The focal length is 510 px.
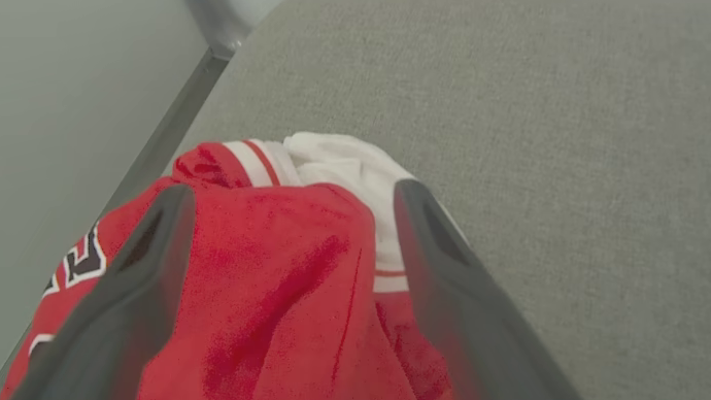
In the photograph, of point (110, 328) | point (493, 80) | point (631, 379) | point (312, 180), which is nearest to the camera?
point (110, 328)

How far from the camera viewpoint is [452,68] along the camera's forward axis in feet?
1.081

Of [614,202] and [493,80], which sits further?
[493,80]

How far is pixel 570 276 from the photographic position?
24.8 centimetres

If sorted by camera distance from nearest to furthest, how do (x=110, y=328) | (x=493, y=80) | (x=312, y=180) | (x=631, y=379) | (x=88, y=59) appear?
(x=110, y=328) → (x=631, y=379) → (x=312, y=180) → (x=493, y=80) → (x=88, y=59)

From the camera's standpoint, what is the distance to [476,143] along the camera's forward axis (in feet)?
0.965

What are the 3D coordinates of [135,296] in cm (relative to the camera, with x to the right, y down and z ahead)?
(-3.3, 1.5, 7.5)

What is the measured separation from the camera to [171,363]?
0.642 ft

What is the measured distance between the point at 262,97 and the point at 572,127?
7.78 inches

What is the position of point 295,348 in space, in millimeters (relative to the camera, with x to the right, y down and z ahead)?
(-23, 56, 193)

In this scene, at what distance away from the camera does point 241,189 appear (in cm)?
23.9

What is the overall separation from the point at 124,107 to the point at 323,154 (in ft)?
1.348

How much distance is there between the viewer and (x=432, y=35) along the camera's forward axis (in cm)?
35.1

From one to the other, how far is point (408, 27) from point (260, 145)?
163 millimetres

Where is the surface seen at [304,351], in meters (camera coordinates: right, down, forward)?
(-0.019, 0.056, 0.192)

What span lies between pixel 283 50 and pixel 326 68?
0.148ft

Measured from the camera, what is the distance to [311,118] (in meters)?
0.323

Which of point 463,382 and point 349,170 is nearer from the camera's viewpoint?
point 463,382

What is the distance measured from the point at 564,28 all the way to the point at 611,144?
102 mm

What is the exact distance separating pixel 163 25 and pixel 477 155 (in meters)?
0.488

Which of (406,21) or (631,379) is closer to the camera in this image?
(631,379)

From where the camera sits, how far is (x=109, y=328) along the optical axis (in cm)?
7.0

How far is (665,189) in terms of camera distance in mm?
266
